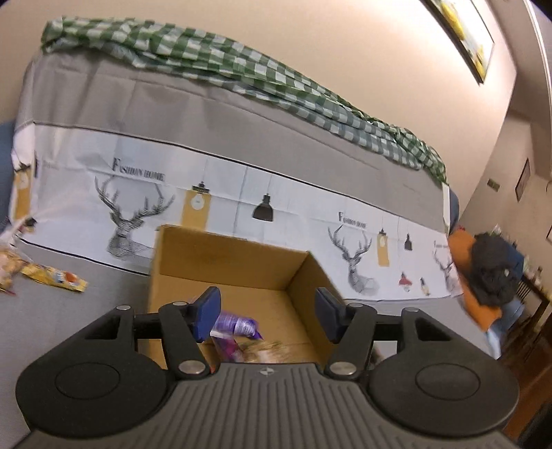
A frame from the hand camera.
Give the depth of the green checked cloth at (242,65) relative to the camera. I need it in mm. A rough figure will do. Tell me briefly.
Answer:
The depth is 529 mm.
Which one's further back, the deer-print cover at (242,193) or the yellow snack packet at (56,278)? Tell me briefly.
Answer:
The deer-print cover, it's more distant.
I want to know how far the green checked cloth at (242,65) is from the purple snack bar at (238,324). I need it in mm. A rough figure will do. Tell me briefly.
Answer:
Approximately 565 mm.
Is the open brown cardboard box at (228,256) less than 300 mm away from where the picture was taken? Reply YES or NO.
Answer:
NO
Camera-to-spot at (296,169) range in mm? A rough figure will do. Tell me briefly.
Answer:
The spot at (296,169) sits about 666 mm away.
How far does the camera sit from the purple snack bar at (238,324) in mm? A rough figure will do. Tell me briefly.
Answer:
About 365 mm.
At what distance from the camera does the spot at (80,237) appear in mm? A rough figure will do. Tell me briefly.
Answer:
The spot at (80,237) sits about 409 mm away.
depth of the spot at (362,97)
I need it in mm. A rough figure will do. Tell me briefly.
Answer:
Around 843 mm.
